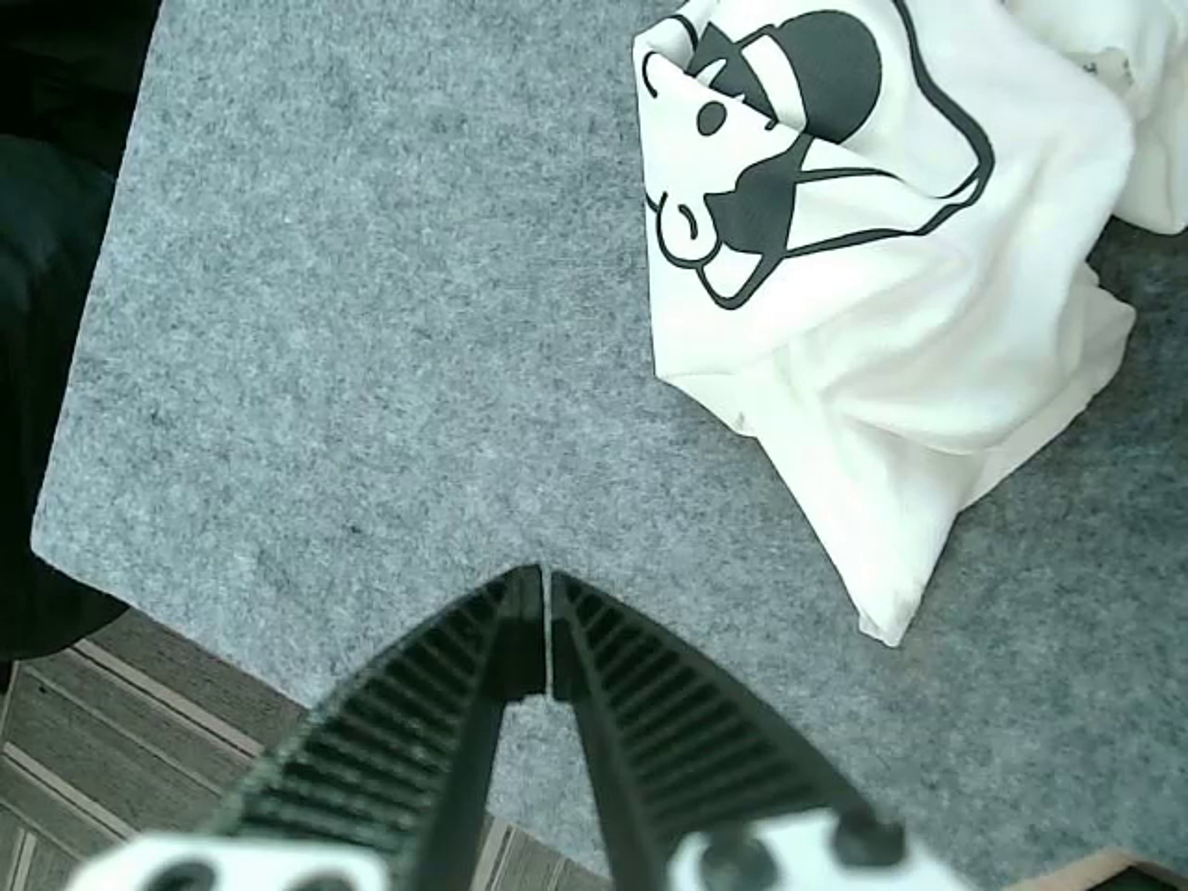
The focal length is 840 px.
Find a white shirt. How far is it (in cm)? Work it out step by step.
Location: (873, 279)
Opposite edges: (652, 322), (1133, 322)
Size in the image = 1133 - 652 = 481 px
Real size ≈ 13.3 cm
Distance from the camera = focal length · real size / size in the image = 840 · 13.3 / 481 = 23.2 cm
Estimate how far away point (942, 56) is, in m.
0.204
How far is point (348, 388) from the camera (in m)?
0.330
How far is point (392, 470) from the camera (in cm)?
32.5
